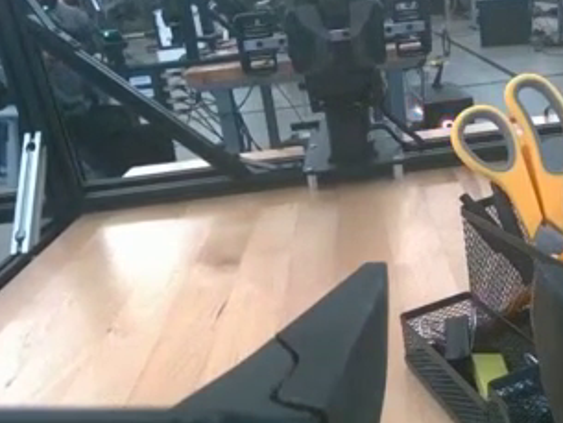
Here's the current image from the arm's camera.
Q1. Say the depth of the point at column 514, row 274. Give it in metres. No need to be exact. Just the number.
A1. 0.34

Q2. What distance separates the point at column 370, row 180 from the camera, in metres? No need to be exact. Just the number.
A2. 0.74

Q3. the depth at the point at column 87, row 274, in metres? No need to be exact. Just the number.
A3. 0.63

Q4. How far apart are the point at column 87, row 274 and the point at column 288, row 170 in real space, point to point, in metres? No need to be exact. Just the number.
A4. 0.26

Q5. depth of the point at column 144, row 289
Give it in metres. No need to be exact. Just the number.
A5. 0.57

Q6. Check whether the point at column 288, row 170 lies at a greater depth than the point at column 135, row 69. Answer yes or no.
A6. No.

